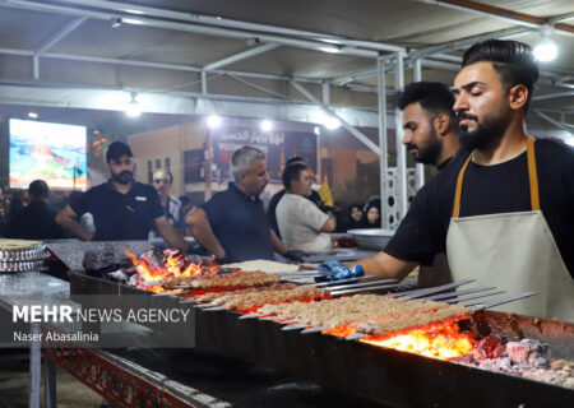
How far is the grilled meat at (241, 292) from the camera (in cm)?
207.1
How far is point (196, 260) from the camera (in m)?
3.107
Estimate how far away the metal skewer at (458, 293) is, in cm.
186.8
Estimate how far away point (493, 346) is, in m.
1.499
